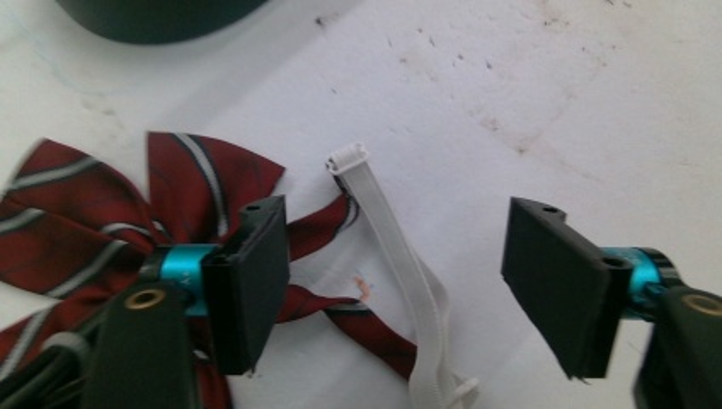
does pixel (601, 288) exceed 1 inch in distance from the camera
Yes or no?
Yes
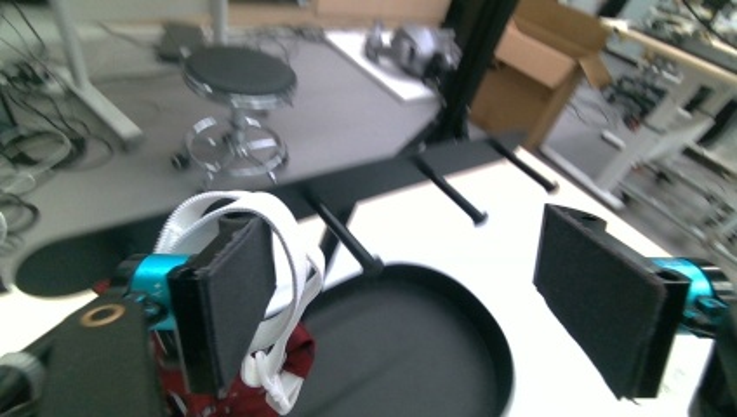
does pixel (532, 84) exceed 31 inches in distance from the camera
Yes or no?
Yes
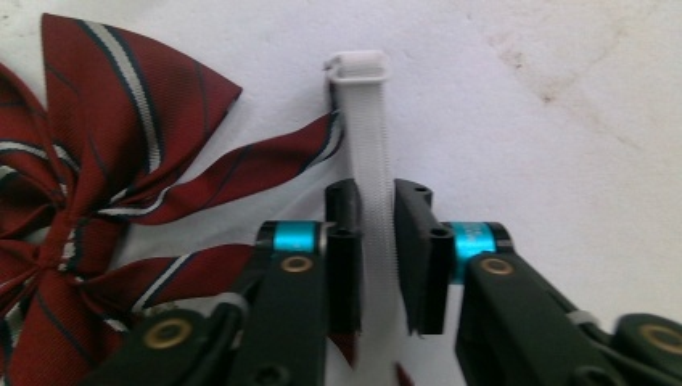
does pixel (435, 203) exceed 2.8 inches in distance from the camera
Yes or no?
Yes
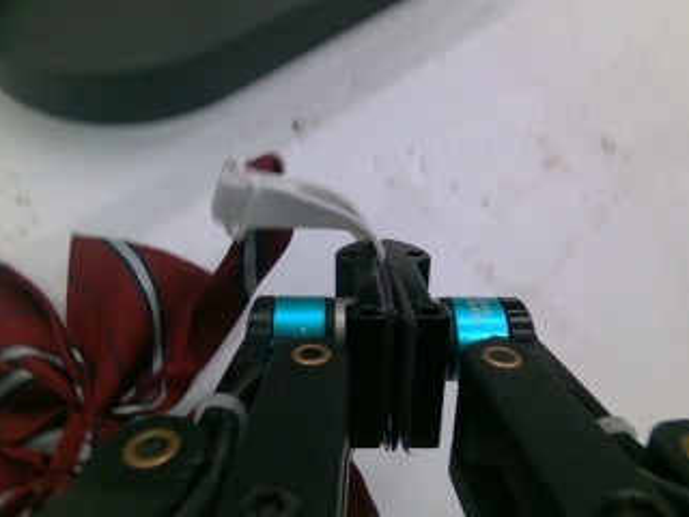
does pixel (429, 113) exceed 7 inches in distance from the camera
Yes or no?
Yes
